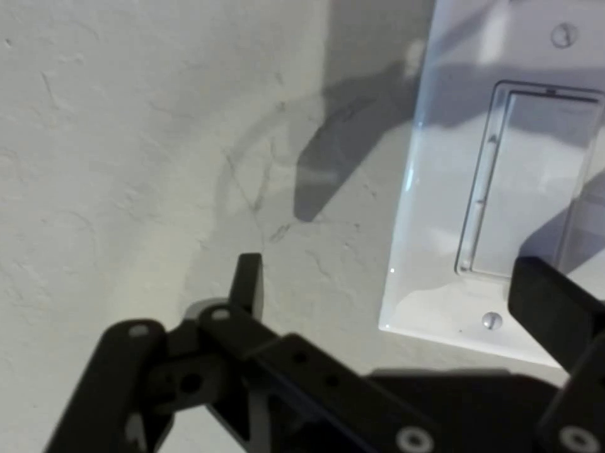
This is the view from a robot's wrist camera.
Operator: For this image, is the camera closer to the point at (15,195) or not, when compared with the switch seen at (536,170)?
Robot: no
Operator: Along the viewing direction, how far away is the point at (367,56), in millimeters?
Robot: 160
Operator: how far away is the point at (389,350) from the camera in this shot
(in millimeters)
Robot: 182
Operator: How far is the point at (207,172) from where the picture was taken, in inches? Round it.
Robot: 7
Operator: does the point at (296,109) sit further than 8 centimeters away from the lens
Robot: yes
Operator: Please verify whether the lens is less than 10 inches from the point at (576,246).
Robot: yes
